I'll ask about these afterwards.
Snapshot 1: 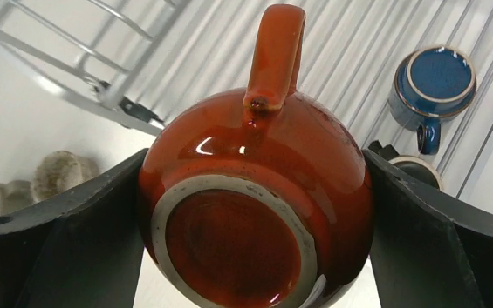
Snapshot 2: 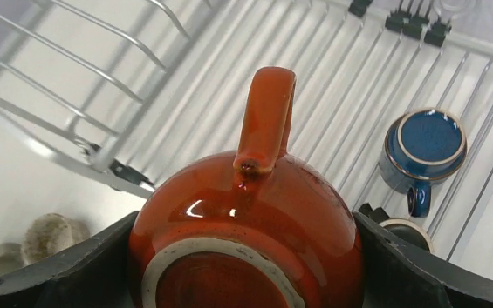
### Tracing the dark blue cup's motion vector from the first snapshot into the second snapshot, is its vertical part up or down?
down

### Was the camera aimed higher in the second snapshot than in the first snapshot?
yes

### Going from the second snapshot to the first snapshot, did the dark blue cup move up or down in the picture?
up

